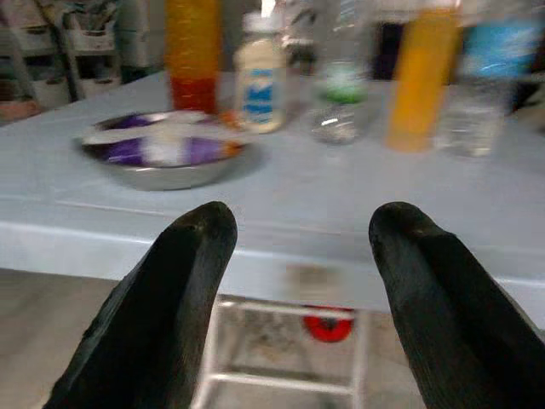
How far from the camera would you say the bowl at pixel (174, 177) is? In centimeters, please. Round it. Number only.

27

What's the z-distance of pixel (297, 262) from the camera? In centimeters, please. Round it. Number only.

21

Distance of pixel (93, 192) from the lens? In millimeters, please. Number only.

267

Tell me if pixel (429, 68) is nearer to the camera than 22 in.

Yes.

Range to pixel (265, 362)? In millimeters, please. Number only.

946

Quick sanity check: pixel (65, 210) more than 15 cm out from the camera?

Yes.

